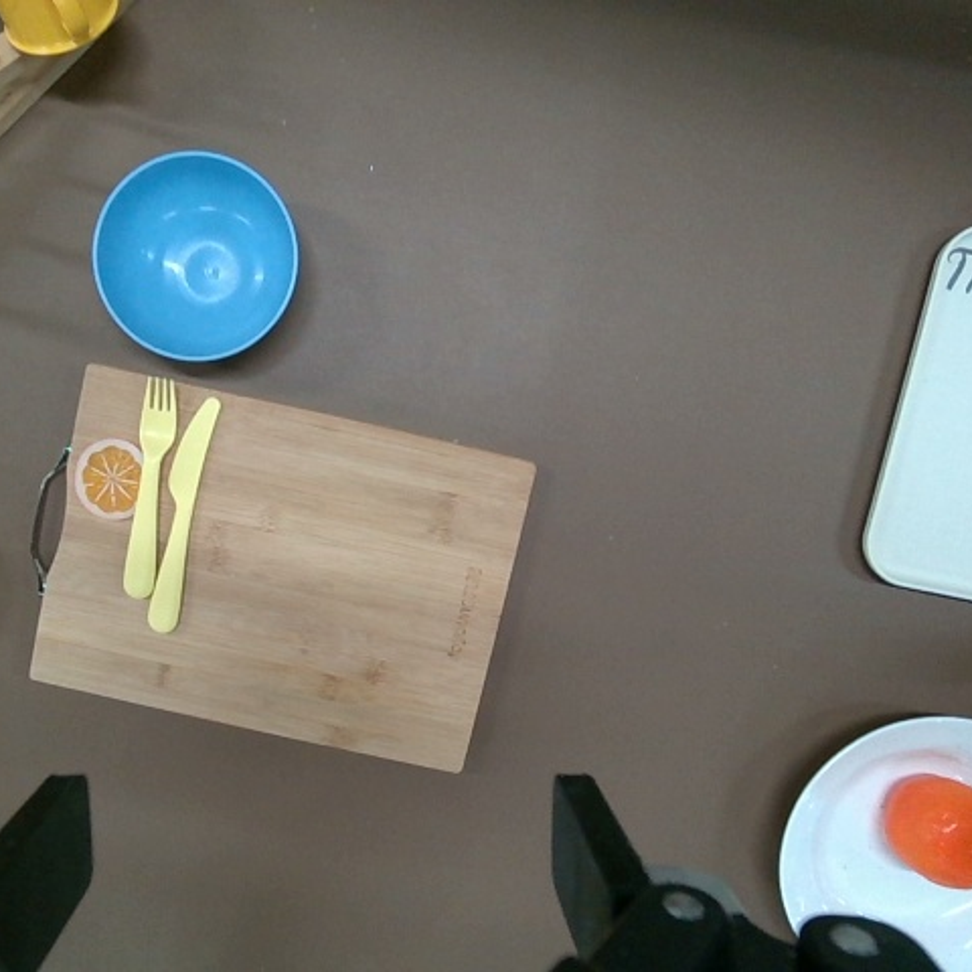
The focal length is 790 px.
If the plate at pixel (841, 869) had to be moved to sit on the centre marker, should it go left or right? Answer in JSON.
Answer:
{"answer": "left"}
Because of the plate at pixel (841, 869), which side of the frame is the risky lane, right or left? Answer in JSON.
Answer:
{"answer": "right"}
